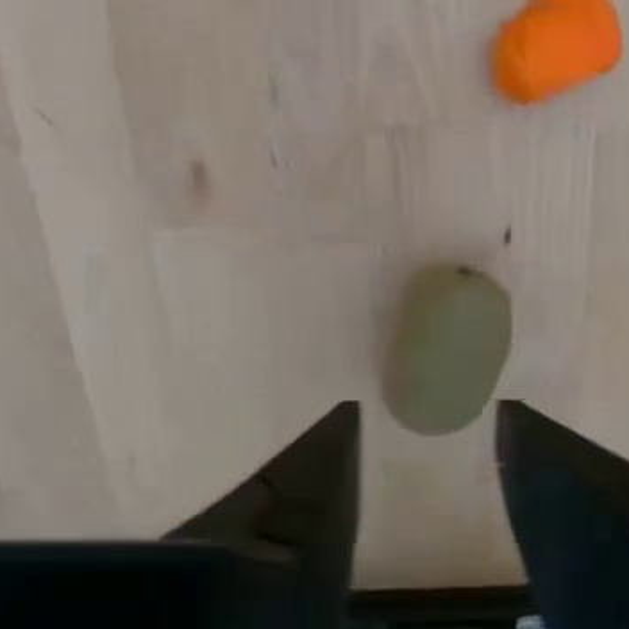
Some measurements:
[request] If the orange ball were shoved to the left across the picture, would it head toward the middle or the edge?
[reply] The middle
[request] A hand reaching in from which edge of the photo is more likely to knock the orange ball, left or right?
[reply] Right
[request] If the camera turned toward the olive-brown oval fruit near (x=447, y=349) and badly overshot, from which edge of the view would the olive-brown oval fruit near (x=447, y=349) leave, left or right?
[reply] Left
